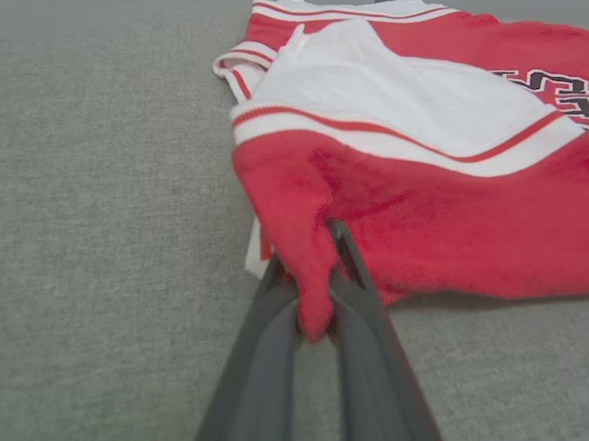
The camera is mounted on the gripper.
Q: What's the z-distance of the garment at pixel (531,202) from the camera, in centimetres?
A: 14.9 centimetres
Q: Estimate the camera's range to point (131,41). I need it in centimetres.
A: 22.9 centimetres
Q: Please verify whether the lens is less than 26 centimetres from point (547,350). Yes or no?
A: yes
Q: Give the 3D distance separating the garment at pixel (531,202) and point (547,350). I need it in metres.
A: 0.058 metres
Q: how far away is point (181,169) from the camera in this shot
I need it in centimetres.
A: 16.2 centimetres
